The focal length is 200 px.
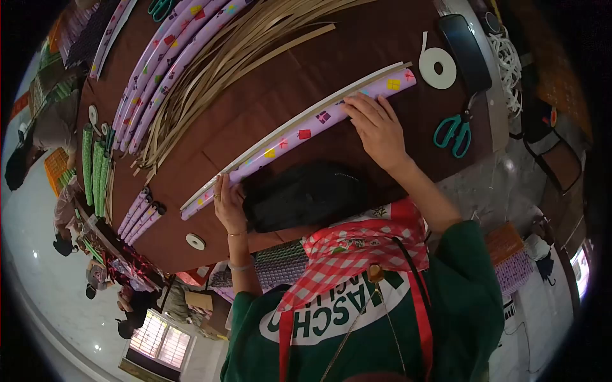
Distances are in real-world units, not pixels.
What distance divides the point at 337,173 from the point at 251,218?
223mm

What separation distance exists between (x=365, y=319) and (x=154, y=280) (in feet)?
7.846

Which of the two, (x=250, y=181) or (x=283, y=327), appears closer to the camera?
(x=283, y=327)

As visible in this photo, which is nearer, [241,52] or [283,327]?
[283,327]

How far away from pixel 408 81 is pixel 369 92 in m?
0.073

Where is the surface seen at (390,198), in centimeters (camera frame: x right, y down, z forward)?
(21.1, 0.9, 42.2)

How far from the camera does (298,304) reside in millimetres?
243

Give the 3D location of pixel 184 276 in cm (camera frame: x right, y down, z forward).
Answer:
(-124.7, 88.8, 171.3)

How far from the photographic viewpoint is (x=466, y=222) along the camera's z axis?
0.882ft

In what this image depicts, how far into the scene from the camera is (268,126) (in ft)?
1.204

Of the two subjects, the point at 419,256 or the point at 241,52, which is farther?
the point at 241,52

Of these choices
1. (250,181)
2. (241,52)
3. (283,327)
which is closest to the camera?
(283,327)

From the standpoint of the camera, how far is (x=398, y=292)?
0.186m

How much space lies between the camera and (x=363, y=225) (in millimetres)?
404

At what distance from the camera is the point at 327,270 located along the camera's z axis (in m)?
0.282

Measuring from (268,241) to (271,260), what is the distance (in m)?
0.656

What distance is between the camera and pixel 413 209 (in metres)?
0.413

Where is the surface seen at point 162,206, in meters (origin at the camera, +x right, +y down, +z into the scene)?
(-0.494, 0.045, 0.577)

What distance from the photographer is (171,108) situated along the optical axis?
33.8cm

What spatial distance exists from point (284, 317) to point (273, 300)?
7.5 centimetres

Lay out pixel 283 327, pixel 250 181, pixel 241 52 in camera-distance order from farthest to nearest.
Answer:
pixel 250 181 > pixel 241 52 > pixel 283 327

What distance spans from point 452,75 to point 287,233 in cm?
55.6

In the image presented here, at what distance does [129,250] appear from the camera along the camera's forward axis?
89.2 cm
